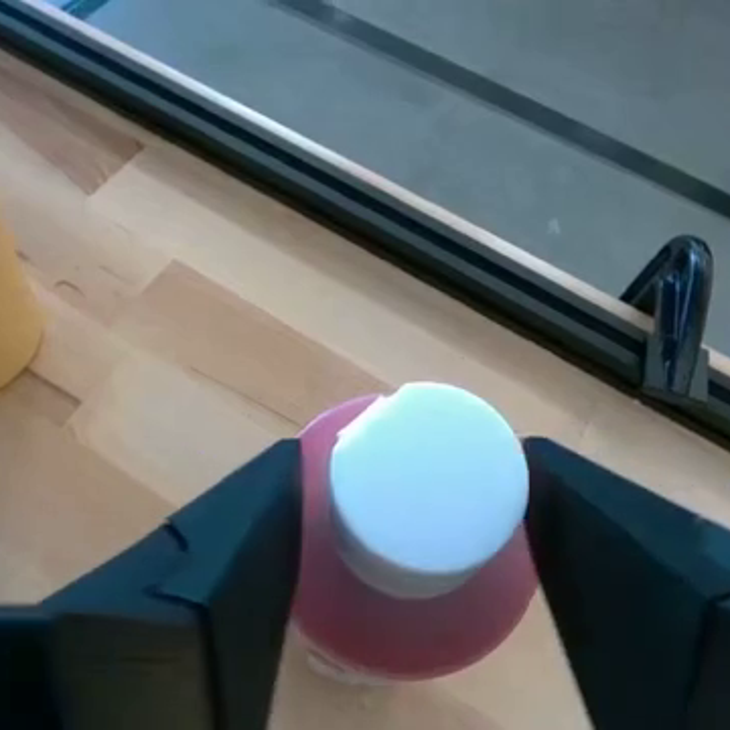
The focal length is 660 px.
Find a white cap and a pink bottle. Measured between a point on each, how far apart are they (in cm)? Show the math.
White cap: pixel (428, 457), depth ≈ 8.9 cm
Pink bottle: pixel (418, 580), depth ≈ 8.6 cm
Gap in the image plane ≈ 1.6 cm
Depth gap = 8.9 - 8.6 = 0.3 cm
Total distance = sqrt(gap in the image plane^2 + depth gap^2) = sqrt(1.6^2 + 0.3^2) = 1.6 cm
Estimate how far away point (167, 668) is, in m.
0.048
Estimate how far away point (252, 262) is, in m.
0.296
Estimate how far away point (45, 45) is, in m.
0.324
